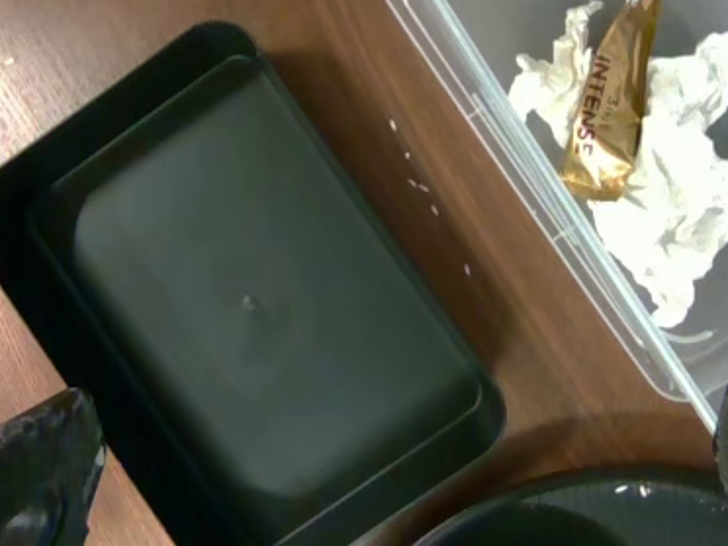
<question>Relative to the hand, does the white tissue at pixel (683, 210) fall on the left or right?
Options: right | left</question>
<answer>right</answer>
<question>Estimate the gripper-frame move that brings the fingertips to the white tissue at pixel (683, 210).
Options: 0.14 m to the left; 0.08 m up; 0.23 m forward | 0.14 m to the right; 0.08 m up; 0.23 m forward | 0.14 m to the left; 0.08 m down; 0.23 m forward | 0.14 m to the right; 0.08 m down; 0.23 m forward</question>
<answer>0.14 m to the right; 0.08 m down; 0.23 m forward</answer>
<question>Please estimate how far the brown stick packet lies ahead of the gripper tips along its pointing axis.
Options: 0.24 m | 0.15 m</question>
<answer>0.24 m</answer>
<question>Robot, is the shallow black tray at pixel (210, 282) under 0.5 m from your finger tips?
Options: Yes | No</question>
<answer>Yes</answer>
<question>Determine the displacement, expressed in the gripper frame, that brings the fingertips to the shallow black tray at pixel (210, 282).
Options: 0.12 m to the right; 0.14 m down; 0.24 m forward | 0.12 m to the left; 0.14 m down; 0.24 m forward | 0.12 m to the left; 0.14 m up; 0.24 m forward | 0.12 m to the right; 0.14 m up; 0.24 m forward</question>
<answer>0.12 m to the left; 0.14 m down; 0.24 m forward</answer>
